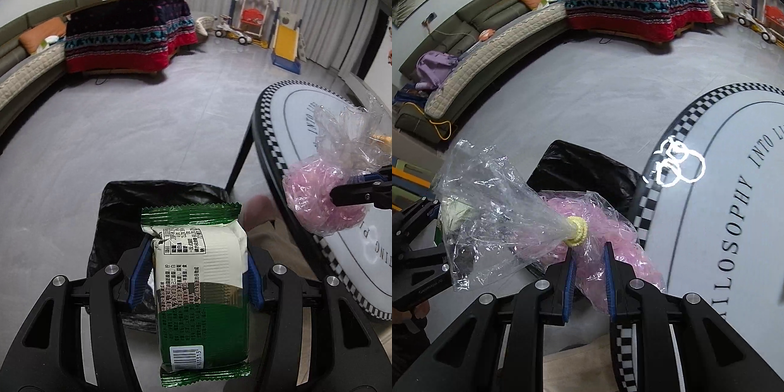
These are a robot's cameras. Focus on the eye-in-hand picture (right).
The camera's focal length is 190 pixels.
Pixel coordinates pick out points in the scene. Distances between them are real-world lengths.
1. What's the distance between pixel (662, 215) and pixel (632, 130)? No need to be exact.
Approximately 62 cm
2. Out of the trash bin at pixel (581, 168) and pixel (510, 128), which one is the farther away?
Pixel (510, 128)
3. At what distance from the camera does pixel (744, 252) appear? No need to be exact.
Approximately 15 cm
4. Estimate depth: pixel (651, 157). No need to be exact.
Approximately 23 cm
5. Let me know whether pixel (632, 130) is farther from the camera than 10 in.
Yes
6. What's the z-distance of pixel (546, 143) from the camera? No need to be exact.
Approximately 84 cm
